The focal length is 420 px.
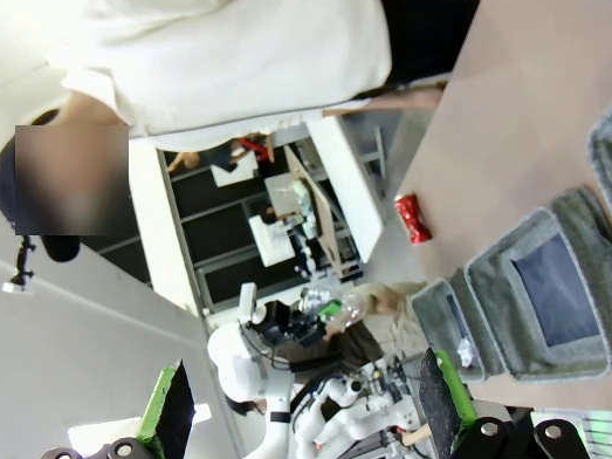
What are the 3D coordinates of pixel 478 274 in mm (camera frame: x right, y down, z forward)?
(291, 73, 685)

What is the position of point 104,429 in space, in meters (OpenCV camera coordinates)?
(-1.256, 1.237, 2.276)

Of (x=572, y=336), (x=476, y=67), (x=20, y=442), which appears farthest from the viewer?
(x=20, y=442)

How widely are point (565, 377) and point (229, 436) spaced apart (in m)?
5.032

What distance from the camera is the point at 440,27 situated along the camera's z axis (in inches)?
28.45

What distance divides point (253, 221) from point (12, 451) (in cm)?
406.8

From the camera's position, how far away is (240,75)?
0.650 metres

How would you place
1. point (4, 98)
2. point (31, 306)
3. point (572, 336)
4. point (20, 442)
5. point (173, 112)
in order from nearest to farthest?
point (572, 336), point (173, 112), point (20, 442), point (31, 306), point (4, 98)

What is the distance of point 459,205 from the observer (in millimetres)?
825

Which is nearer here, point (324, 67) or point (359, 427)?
point (324, 67)

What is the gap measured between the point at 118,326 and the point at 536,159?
323.3 cm

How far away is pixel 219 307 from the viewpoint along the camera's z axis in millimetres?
5514

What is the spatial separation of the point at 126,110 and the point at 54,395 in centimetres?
203.0

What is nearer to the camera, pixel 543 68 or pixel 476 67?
pixel 543 68

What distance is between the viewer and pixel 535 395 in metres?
0.697

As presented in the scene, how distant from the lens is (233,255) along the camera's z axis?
5539mm

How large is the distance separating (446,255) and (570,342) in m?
0.435

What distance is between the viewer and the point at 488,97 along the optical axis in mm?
605

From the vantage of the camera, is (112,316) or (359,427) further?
(112,316)

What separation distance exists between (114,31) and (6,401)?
185.8cm

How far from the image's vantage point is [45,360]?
2002 millimetres

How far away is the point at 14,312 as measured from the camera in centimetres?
187.5

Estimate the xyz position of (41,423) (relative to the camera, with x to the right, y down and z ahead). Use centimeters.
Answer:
(-135.0, 97.5, 173.8)
